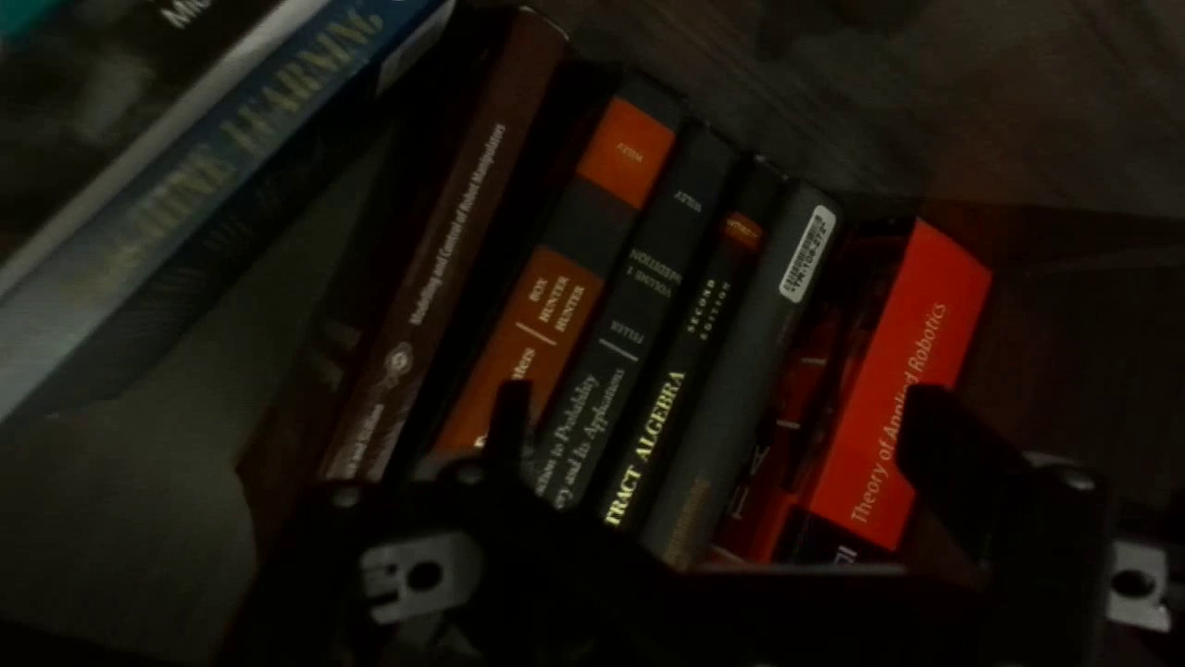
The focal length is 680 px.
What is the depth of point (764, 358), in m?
0.29
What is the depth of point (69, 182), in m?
0.18
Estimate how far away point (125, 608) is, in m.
0.34
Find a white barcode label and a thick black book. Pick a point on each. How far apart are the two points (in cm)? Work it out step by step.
White barcode label: at (800, 271), depth ≈ 29.2 cm
Thick black book: at (717, 436), depth ≈ 27.9 cm
Difference in the image plane ≈ 7.9 cm
Depth difference = 29.2 − 27.9 = 1.3 cm
Distance = √(difference in the image plane² + depth difference²) = √(7.9² + 1.3²) = 8.0 cm
